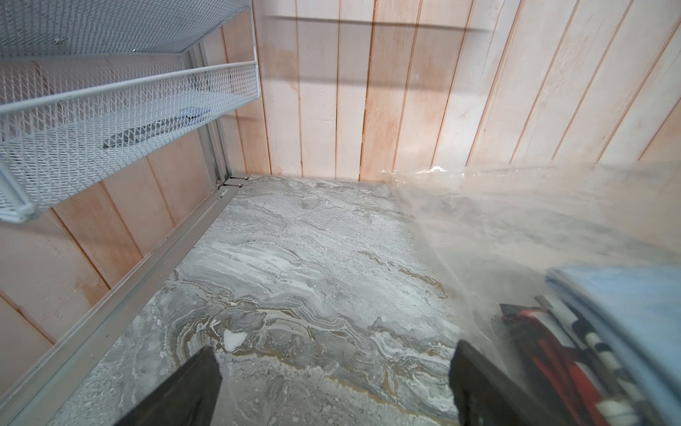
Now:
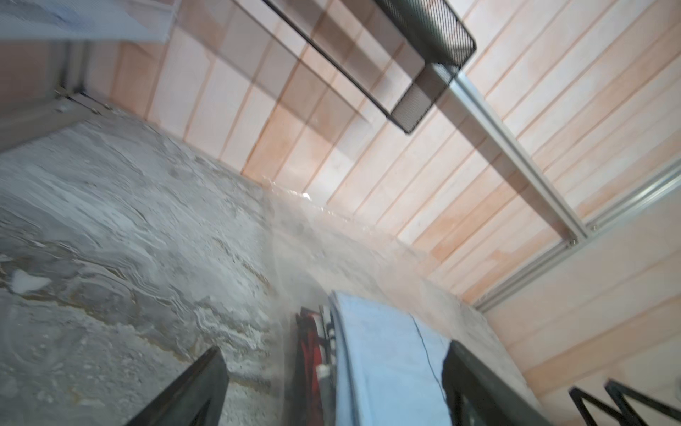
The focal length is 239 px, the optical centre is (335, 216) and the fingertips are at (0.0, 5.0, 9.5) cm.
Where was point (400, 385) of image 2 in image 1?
out of view
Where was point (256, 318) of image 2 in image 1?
[444, 333]
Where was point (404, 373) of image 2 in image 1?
out of view
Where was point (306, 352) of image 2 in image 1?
[551, 374]
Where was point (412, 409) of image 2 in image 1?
out of view
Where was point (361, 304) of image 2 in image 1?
[625, 277]
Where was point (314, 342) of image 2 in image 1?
[561, 357]
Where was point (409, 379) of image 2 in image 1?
out of view
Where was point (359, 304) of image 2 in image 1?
[619, 278]
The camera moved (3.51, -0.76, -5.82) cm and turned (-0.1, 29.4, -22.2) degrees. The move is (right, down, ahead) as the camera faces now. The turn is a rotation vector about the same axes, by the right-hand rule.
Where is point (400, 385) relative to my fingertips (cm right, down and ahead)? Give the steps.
Match in image 1: out of view, so can't triangulate
Depth by eye: about 23.6 cm
Right of the camera: about 6.5 cm
Down from the camera: about 15.6 cm
From the fingertips = (right, down, depth) - fingertips = (6.5, 15.6, 23.6) - (0.0, 5.0, 9.5) = (6.5, 10.6, 14.1) cm
If I closed now, would that point be between the fingertips? no
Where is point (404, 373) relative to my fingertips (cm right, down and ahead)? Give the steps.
Match in image 1: out of view, so can't triangulate
Depth by eye: about 24.9 cm
Right of the camera: about 7.2 cm
Down from the camera: about 15.3 cm
From the fingertips = (right, down, depth) - fingertips = (7.2, 15.3, 24.9) - (0.0, 5.0, 9.5) = (7.2, 10.3, 15.4) cm
If I closed now, would that point be between the fingertips? no
